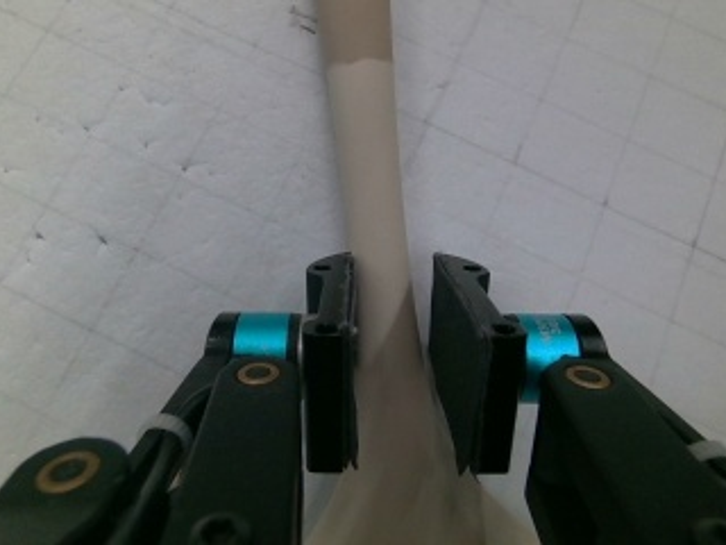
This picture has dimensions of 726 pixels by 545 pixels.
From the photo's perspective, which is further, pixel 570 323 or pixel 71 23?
pixel 71 23

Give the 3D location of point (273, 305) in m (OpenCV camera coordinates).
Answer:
(-0.020, 0.007, 0.111)

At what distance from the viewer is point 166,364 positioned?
106 mm

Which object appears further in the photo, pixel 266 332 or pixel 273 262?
pixel 273 262

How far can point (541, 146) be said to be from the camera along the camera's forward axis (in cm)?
12.4

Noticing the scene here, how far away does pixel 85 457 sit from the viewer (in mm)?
54

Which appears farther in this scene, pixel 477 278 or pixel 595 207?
pixel 595 207

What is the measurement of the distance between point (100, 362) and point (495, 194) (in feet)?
0.323

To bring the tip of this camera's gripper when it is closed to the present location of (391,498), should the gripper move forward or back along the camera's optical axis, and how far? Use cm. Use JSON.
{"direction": "back", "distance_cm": 2.0}

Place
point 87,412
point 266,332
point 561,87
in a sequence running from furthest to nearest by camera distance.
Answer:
point 561,87
point 87,412
point 266,332

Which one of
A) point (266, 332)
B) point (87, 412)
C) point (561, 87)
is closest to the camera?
point (266, 332)

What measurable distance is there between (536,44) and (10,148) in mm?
133

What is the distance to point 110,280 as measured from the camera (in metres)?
0.108

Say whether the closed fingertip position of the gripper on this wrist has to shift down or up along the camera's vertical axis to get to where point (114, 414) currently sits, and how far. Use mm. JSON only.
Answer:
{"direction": "down", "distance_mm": 23}

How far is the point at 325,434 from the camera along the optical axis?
0.236ft

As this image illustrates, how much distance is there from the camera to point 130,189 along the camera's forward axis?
113mm

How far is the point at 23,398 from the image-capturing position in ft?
0.336

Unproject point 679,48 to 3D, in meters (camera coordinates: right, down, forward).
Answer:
(0.084, -0.059, 0.133)

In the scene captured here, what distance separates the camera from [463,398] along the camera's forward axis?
0.258 feet

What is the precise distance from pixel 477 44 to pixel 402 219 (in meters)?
0.055

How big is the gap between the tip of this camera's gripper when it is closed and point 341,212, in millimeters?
24

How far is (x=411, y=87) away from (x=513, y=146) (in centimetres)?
2.9

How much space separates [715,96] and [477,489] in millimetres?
118

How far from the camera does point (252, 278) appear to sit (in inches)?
4.38

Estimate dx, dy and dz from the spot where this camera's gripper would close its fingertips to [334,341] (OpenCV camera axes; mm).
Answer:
(-9, 2, -46)

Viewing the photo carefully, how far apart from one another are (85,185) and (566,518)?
0.378ft

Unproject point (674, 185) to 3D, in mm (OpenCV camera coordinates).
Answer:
(78, -22, 125)
